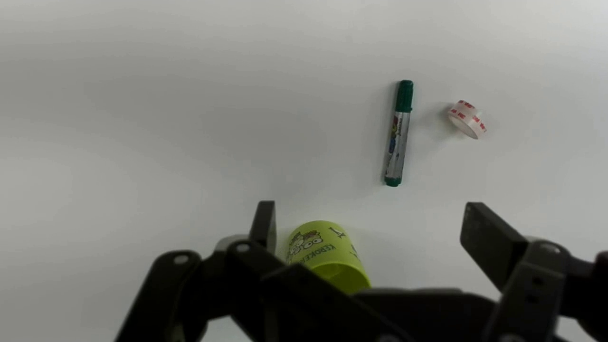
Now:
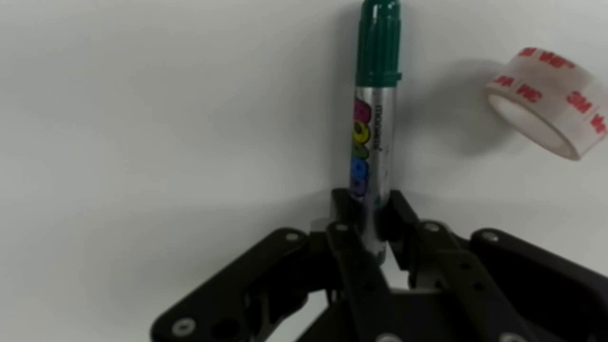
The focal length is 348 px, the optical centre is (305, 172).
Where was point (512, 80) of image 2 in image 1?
[456, 110]
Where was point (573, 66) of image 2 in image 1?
[474, 107]
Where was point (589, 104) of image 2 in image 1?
[478, 119]
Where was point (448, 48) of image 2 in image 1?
[433, 97]
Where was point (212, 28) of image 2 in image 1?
[347, 86]
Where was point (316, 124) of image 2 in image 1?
[382, 125]
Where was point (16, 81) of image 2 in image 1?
[266, 104]
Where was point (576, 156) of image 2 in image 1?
[477, 138]
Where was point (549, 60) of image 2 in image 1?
[467, 105]
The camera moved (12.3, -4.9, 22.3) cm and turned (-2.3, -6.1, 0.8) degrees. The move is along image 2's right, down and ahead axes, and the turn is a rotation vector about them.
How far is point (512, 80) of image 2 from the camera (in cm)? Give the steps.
In image 1: (456, 110)
Lens distortion: small
With the camera's turn undone = (456, 110) rotated by (2.3, 6.1, -0.8) degrees = (503, 89)
Parallax in x = 503 - 512 = -9 px, too small to triangulate
Estimated depth ≈ 12.6 cm
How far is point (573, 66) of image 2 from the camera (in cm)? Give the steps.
In image 1: (474, 107)
Lens distortion: small
With the camera's turn undone = (474, 107) rotated by (2.3, 6.1, -0.8) degrees = (523, 85)
Parallax in x = 523 - 573 = -50 px
Pixels from centre = 523 - 305 = 218 px
Depth = (focal length * move right - pixels from centre * move ahead) / parallax = (348 * 12.3 - 218 * 22.3) / (-50) = (4280.4 - 4861.4) / (-50) = -581 / (-50) = 11.6 cm
